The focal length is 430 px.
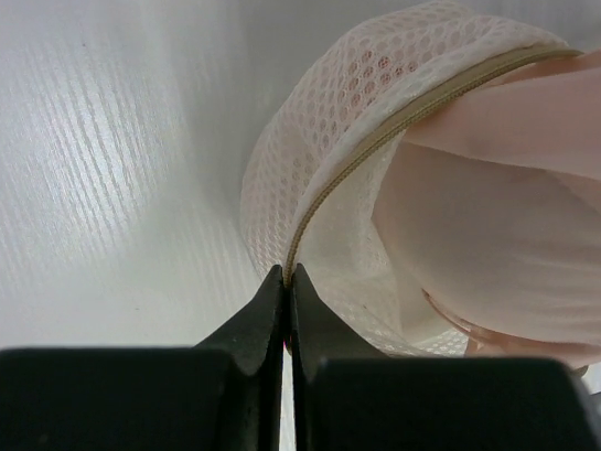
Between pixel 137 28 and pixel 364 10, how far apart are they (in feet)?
0.31

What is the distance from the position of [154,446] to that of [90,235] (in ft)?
0.59

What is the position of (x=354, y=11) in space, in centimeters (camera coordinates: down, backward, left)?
(-9.2, -18.4, -2.3)

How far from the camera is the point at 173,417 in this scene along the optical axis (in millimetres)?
31

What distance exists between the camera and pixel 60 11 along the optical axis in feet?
0.52

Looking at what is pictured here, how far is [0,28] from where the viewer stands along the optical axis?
155mm

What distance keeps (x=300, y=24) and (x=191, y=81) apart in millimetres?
52

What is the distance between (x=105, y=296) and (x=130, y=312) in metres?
0.01

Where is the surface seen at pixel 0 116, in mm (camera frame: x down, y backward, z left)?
(-43, -165, 118)

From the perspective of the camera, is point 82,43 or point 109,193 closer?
point 82,43

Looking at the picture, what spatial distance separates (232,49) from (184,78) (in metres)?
0.02

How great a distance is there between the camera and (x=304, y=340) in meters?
0.09

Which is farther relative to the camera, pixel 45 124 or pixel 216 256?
pixel 216 256

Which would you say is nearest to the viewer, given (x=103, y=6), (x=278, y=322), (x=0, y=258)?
(x=278, y=322)

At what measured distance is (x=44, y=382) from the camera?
0.03 metres

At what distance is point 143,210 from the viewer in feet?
0.63

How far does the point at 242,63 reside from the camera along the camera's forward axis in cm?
18.1

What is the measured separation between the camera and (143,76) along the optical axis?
0.17 metres

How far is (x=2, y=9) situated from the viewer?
153mm

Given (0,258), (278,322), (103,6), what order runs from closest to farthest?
(278,322) → (103,6) → (0,258)

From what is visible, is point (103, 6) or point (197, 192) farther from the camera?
point (197, 192)

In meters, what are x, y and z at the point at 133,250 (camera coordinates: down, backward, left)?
(0.012, -0.198, 0.077)

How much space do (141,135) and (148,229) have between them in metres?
0.04
